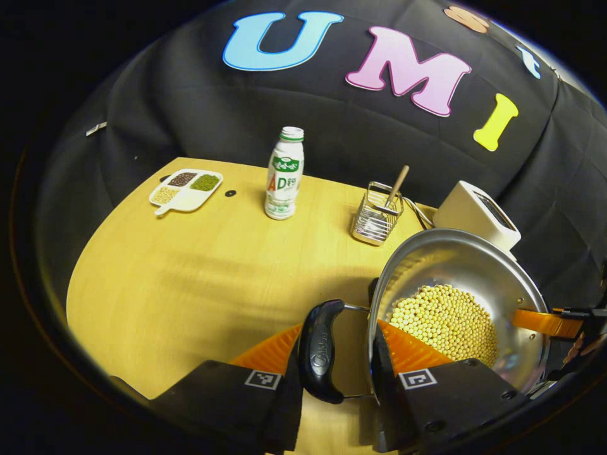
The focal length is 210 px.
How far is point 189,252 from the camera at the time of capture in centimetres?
31.7

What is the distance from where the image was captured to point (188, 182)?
16.97 inches

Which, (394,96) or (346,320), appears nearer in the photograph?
(346,320)

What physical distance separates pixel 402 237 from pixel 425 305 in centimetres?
27.1

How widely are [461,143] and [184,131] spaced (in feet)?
3.034

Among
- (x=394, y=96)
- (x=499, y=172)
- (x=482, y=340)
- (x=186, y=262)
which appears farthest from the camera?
(x=499, y=172)

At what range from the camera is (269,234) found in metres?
0.383

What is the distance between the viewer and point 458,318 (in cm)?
17.0

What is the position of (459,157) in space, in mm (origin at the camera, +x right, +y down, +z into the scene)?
(531, -290, 514)

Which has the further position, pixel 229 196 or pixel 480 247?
pixel 229 196

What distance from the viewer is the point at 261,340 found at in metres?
0.228

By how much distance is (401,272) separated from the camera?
0.617 ft

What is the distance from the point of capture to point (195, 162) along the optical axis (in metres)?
0.547

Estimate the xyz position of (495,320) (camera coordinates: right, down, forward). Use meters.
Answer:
(0.263, 0.154, 0.157)

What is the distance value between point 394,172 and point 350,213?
0.952 ft

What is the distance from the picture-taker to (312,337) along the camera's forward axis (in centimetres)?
10.1

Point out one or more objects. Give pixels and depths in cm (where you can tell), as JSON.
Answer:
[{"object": "tray", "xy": [186, 189], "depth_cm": 41.2}, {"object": "pot", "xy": [461, 303], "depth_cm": 18.5}, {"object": "black handle", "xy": [320, 351], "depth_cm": 9.2}, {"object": "wire basket", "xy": [377, 215]}, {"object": "bottle", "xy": [284, 183], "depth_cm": 35.4}]

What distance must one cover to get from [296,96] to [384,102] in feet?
0.833
